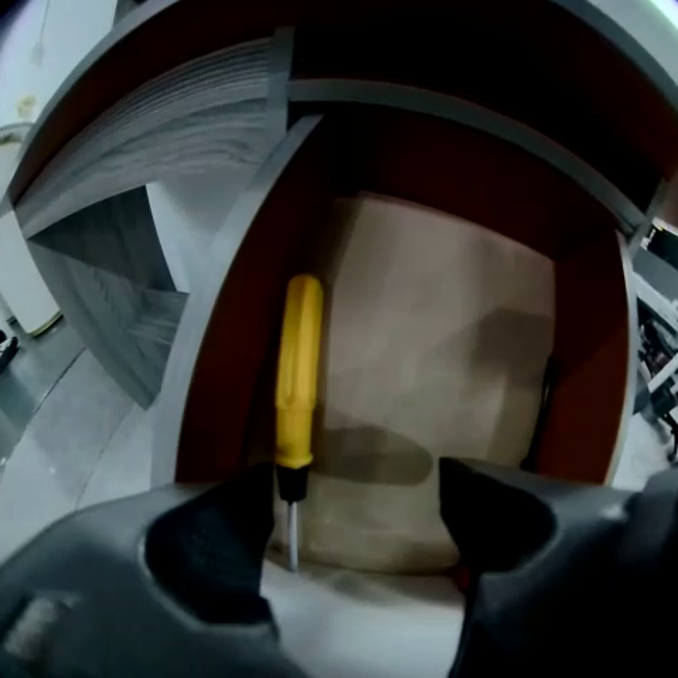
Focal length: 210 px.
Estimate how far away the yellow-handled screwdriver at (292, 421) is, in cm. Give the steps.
Real size ≈ 1.8 cm
Endpoints: (276, 421), (311, 423)
Size in the image = √((311 - 276)² + (423 - 421)²) = 35 px
Depth = focal length × real size / size in the image = 210 × 1.8 / 35 = 10.8 cm
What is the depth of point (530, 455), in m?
0.109
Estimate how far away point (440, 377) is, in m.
0.116
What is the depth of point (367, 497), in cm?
11.1
